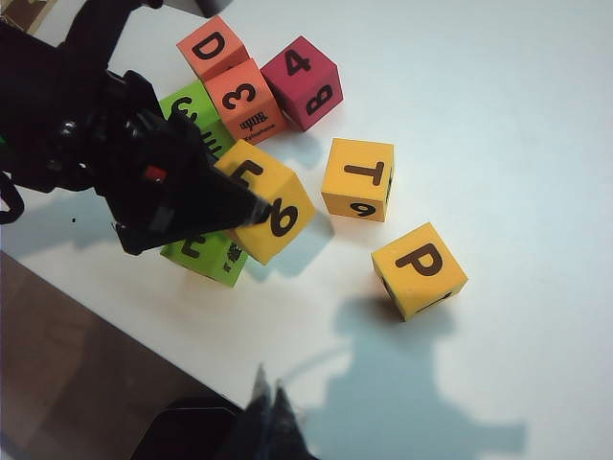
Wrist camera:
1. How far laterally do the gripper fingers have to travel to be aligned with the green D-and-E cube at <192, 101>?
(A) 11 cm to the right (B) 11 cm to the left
B
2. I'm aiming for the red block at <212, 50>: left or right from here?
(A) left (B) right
A
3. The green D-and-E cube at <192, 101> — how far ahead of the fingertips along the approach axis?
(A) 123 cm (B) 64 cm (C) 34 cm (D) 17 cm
C
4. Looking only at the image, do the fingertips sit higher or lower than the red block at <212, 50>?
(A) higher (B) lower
B
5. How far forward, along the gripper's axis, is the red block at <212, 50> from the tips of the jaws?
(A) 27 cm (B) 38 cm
B
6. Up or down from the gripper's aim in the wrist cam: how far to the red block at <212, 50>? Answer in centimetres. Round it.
1 cm up
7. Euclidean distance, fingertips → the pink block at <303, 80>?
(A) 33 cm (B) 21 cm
A
